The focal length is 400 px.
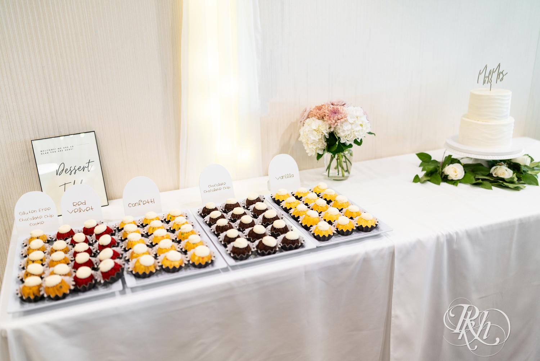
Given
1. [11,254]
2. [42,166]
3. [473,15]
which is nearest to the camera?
[11,254]

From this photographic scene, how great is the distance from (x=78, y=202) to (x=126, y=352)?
529 millimetres

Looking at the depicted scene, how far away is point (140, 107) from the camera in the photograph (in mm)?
1493

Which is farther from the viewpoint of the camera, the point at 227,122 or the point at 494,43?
the point at 494,43

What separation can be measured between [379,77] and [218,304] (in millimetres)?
1271

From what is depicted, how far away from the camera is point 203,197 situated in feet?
4.64

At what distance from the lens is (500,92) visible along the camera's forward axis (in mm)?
1567

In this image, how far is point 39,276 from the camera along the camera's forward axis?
1011mm

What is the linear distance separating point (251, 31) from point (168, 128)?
1.62ft

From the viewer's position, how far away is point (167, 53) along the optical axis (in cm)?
146

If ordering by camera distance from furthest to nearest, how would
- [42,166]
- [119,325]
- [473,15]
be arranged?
[473,15] > [42,166] > [119,325]

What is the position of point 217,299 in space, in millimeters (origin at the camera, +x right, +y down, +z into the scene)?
(-137, 312, 1041)

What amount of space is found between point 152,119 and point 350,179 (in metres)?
0.86

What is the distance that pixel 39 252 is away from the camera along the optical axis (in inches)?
42.3

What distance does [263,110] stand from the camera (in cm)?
167

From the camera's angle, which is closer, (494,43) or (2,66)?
(2,66)

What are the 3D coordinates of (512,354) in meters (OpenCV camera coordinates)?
(0.91, 0.65, 1.48)

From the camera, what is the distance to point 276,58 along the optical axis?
63.5 inches

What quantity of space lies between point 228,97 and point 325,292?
2.72 ft

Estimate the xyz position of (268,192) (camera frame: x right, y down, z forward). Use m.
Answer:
(-0.01, 0.05, 1.59)

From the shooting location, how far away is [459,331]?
1.37 metres

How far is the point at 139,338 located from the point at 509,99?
157 cm
